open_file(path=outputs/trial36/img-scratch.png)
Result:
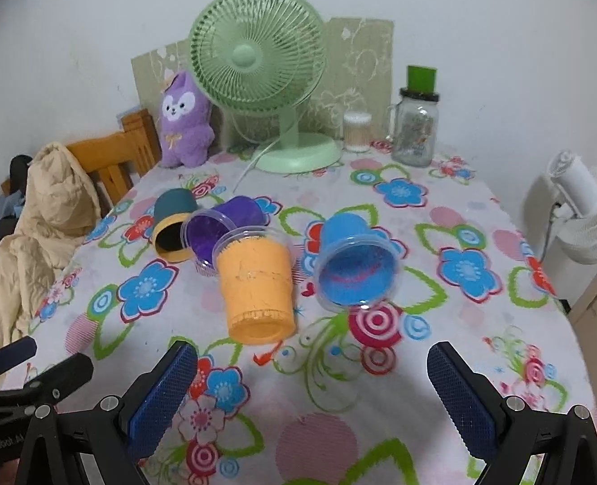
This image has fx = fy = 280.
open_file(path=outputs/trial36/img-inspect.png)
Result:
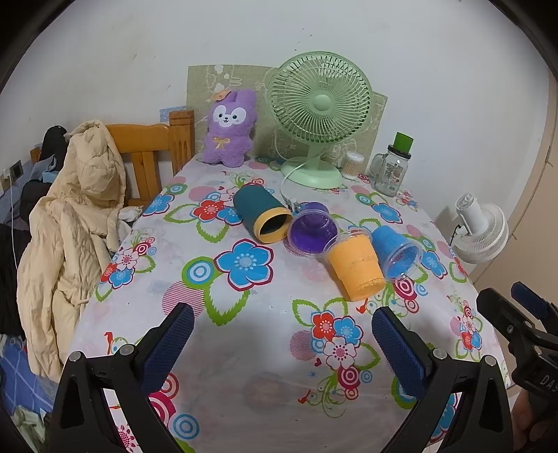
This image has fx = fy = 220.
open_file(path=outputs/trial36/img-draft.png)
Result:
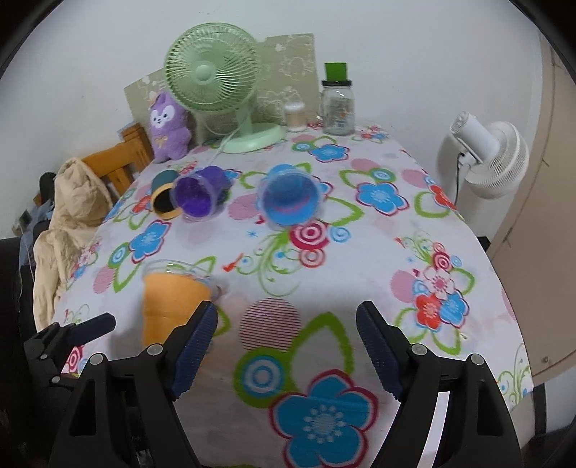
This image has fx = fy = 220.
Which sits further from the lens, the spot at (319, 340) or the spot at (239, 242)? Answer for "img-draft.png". The spot at (239, 242) is more distant.
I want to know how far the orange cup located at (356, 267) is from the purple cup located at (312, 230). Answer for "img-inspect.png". Estimated: 12.8 centimeters.
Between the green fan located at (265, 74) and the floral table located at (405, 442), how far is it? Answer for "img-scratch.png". I get 43.7 centimeters.
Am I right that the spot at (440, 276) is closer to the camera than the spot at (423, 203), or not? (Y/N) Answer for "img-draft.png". Y.
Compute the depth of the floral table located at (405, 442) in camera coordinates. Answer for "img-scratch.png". 14.7 centimeters, roughly.
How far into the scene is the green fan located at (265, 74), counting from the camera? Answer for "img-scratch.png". The camera is 33.4 centimeters from the green fan located at (265, 74).
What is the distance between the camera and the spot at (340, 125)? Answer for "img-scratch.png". Somewhere near 56.9 centimeters.
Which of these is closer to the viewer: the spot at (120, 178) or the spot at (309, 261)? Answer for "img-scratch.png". Closer: the spot at (309, 261)
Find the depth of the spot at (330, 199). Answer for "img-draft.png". Estimated at 31.0 centimeters.
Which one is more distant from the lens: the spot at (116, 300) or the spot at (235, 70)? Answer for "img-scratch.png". I think the spot at (235, 70).
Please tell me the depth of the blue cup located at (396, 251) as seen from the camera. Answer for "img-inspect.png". The depth is 27.9 centimeters.
